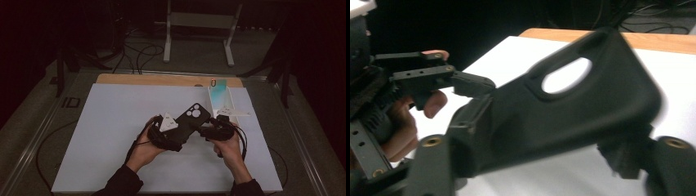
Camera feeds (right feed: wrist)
For the case seen at column 562, row 119 versus the spot at column 557, row 11, the deeper object is the spot at column 557, row 11.
The spot at column 369, row 143 has a depth from the camera of 8.6cm.
The z-distance from the camera to the spot at column 434, row 87 is 15.1cm.
The depth at the spot at column 628, row 149 is 8.0cm.
In the comparison between the spot at column 544, row 56 and the spot at column 481, row 108, the closer to the camera is the spot at column 481, row 108.
The spot at column 601, row 61 has a depth from the camera of 6.9cm.
The real-world distance between the spot at column 369, row 143 and the case seen at column 562, row 119 is approximately 9.3cm.
